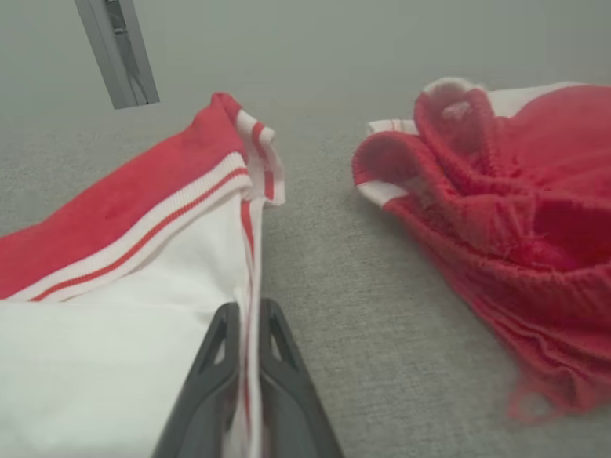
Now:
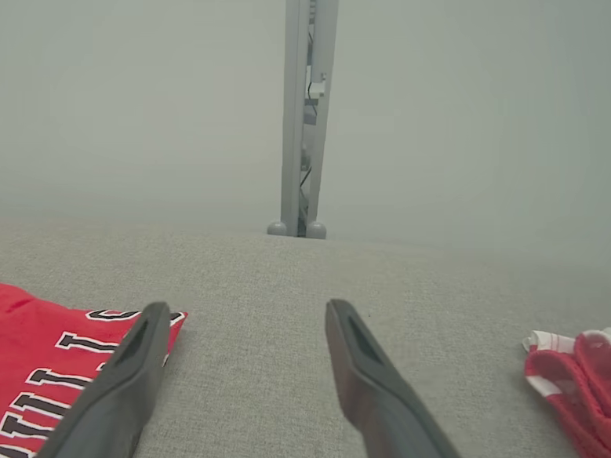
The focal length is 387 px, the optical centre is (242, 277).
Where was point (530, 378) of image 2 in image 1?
[363, 186]
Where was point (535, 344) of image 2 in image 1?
[373, 143]
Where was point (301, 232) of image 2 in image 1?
hidden
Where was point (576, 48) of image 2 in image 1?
out of view
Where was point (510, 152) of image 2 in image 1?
out of view
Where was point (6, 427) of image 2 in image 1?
out of view
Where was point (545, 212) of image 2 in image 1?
[412, 34]
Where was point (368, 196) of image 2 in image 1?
[211, 59]
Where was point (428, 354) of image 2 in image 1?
hidden
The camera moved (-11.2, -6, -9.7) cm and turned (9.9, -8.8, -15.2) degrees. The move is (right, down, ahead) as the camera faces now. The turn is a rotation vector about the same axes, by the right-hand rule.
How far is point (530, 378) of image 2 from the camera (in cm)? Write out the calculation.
Same point in image 1: (363, 186)
Lens distortion: too large to triangulate
Depth by eye ~ 25.4 cm
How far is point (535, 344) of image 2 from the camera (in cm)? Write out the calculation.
Same point in image 1: (373, 143)
Lens distortion: small
With the camera's turn undone = (373, 143) rotated by (-9.9, 8.8, 15.2) degrees = (460, 255)
Shift in y = 255 - 344 = -89 px
Pixels from centre = 255 - 277 = -22 px
Depth = (focal length * move down - pixels from centre * move ahead) / shift = (387 * (-6) - (-22) * (-9.7)) / (-89) = (-2322 - 213.4) / (-89) = -2535.4 / (-89) = 28.5 cm
